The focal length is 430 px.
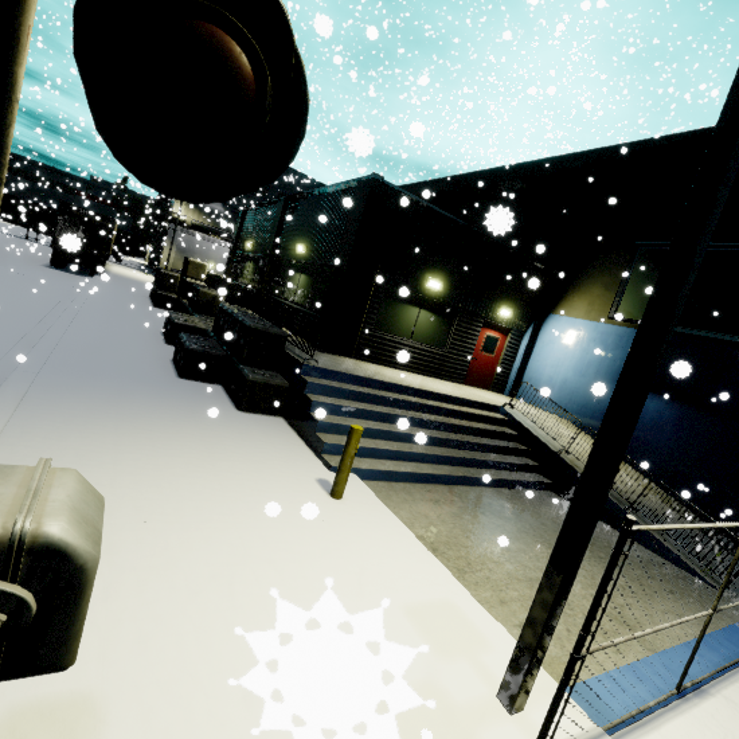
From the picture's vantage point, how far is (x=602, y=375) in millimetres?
13888

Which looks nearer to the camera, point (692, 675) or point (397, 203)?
point (692, 675)

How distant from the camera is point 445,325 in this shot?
14655mm

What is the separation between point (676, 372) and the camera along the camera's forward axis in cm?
377

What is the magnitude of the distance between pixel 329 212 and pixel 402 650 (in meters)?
15.3

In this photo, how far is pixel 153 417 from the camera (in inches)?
306

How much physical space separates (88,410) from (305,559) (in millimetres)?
4774

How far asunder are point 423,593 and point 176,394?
22.6 ft

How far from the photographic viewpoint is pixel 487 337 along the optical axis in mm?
15679

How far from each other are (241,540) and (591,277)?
1470cm

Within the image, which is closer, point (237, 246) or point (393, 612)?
point (393, 612)

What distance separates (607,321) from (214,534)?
1390 cm

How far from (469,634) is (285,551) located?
218cm

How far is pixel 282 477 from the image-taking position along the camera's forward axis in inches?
268

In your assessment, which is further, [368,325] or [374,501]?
[368,325]

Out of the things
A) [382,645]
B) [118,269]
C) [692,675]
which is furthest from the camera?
[118,269]

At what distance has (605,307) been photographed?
46.9 feet

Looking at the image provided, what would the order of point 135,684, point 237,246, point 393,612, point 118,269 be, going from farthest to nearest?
point 118,269 → point 237,246 → point 393,612 → point 135,684

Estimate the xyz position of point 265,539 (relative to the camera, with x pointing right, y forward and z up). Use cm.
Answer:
(-120, 505, -198)

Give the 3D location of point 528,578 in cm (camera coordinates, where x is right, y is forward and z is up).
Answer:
(235, 610, -306)

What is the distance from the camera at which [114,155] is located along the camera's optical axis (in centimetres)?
192

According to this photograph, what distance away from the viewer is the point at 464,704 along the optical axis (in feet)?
11.4

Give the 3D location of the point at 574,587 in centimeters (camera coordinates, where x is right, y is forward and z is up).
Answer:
(309, 620, -327)
